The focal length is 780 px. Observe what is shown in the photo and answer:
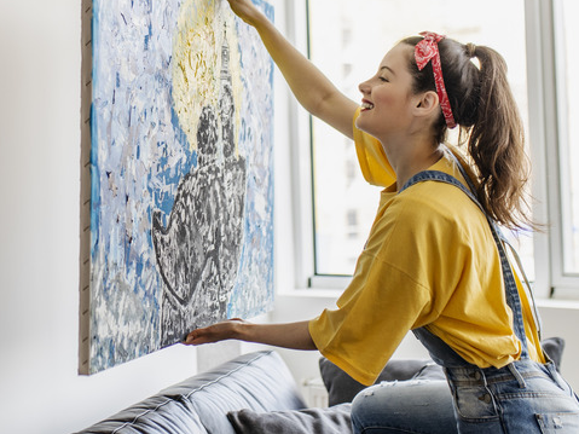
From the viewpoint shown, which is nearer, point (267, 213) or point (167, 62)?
point (167, 62)

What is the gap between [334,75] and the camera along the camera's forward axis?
3.32m

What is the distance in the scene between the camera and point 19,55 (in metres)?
1.68

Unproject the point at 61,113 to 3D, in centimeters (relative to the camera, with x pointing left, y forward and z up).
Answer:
(54, 181, 25)

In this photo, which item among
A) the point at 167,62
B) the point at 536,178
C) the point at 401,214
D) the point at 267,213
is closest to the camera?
the point at 401,214

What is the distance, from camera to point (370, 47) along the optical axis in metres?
3.26

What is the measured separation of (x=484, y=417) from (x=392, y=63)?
0.70m

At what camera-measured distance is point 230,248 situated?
6.38 ft

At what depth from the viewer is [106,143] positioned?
144 centimetres

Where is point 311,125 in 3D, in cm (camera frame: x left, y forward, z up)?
(-9, 338, 40)

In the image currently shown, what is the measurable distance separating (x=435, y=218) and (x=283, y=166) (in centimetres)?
197

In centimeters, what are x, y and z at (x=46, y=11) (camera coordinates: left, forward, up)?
(56, 177, 47)

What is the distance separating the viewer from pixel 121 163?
4.90 feet

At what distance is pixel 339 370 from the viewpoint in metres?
2.40

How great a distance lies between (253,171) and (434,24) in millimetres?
1394

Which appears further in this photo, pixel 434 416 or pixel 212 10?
pixel 212 10

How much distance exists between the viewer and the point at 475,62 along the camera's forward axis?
155 cm

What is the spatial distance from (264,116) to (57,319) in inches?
31.8

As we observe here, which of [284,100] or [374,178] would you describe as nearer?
[374,178]

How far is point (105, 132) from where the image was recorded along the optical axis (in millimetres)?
1436

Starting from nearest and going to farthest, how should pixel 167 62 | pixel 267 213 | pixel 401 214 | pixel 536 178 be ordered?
pixel 401 214 < pixel 167 62 < pixel 267 213 < pixel 536 178

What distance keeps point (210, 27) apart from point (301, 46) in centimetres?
151

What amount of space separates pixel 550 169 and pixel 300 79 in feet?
4.19
